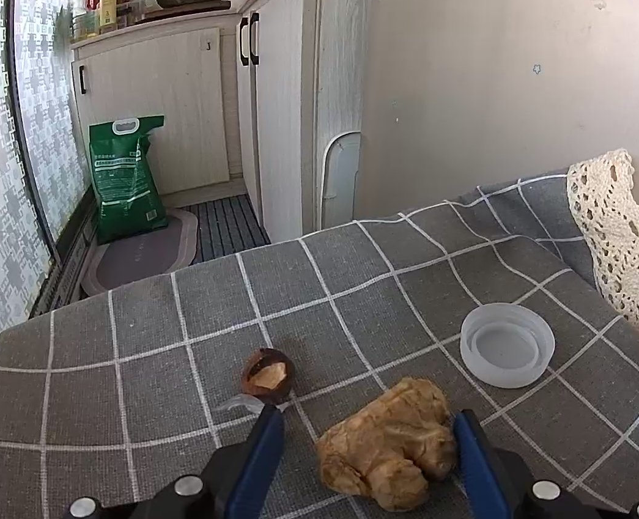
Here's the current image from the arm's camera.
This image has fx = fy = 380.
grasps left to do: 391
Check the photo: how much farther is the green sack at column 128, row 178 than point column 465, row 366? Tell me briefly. 100.2 cm farther.
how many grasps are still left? there are 391 grasps left to do.
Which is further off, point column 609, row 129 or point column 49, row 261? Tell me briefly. The more distant is point column 49, row 261.
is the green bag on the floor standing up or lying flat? it's standing upright.
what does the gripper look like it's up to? it seems to be reaching to pick up the lumpy tan-brown thing between its jaws.
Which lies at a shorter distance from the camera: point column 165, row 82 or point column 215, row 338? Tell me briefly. Point column 215, row 338 is closest.
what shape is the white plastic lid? round, like a shallow disc
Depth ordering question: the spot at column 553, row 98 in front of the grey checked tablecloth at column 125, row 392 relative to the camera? nope
